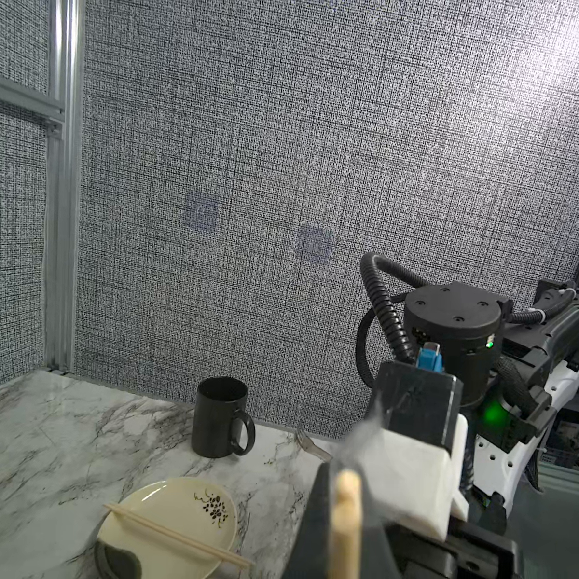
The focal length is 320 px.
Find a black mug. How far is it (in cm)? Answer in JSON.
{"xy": [221, 415], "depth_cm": 49.7}
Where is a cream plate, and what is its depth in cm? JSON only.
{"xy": [192, 505], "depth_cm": 40.4}
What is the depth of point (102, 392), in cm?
56.1
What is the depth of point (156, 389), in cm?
70.8
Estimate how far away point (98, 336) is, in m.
0.69
